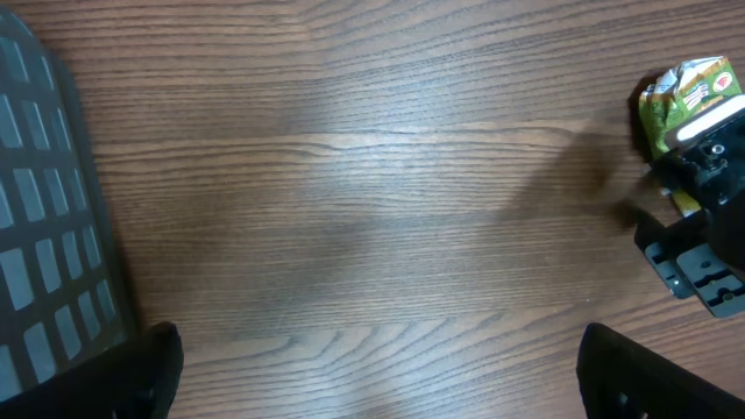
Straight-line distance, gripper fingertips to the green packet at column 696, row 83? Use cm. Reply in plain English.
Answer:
The green packet at column 696, row 83 sits 33.6 centimetres from the gripper's fingertips.
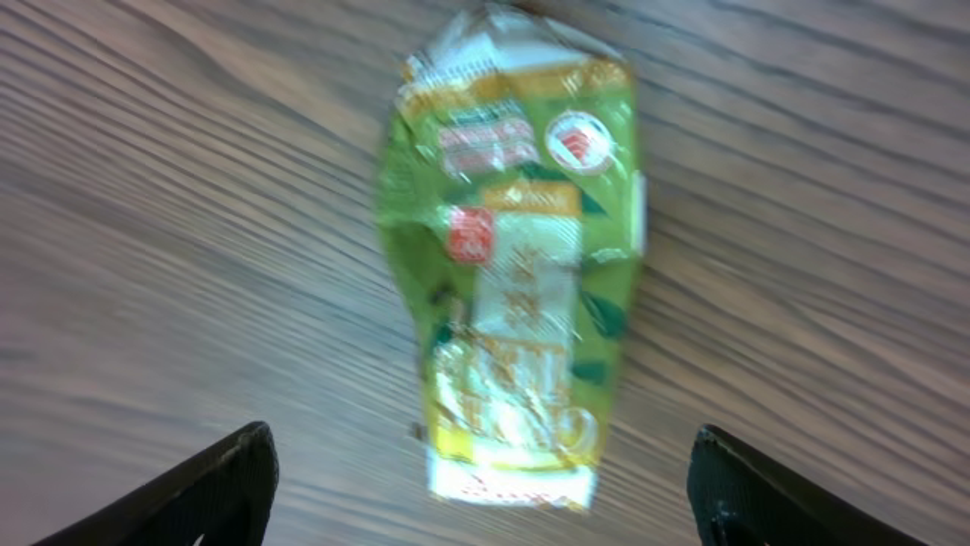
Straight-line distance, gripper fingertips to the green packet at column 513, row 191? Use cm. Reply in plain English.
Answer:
The green packet at column 513, row 191 sits 5.9 centimetres from the gripper's fingertips.
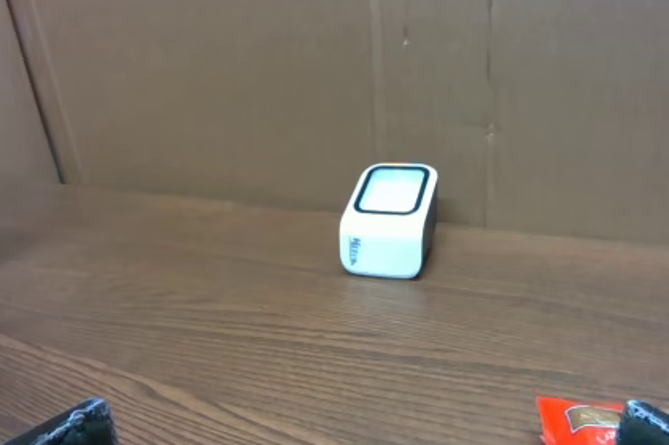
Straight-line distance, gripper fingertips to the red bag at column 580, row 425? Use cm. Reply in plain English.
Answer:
The red bag at column 580, row 425 sits 23.9 centimetres from the gripper's fingertips.
